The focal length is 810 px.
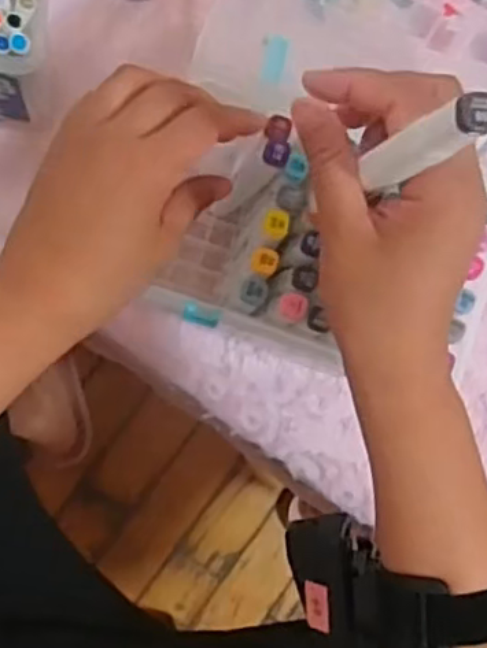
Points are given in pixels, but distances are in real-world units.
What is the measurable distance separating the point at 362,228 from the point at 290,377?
9.84 inches

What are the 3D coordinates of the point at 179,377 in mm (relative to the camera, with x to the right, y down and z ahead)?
(-44, 37, 556)

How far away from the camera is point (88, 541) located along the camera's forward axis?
0.991m

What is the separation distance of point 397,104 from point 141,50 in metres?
0.299

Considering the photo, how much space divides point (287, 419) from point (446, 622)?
0.246 meters

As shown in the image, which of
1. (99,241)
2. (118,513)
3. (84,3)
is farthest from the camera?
(118,513)

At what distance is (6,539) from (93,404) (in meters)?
0.556

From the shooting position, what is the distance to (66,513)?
0.978 m

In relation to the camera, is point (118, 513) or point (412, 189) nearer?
point (412, 189)

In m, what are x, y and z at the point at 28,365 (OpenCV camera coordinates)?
(-0.096, 0.018, 0.358)

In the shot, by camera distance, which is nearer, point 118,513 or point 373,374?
point 373,374

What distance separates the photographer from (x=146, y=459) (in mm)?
1017

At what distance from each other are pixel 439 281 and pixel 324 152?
7.0 centimetres

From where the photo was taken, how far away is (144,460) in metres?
1.017

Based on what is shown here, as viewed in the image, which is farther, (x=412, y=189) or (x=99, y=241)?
(x=99, y=241)

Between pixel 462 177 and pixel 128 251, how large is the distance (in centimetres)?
14.6

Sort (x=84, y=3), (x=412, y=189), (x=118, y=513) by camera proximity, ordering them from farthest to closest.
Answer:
(x=118, y=513) > (x=84, y=3) > (x=412, y=189)

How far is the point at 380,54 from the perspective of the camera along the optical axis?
1.924ft

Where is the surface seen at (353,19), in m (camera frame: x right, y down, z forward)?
(0.078, -0.216, 0.589)

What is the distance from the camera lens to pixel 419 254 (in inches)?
12.63

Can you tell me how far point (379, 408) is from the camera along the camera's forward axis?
13.26 inches

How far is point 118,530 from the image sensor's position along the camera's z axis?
100.6cm

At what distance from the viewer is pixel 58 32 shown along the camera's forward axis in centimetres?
55.7
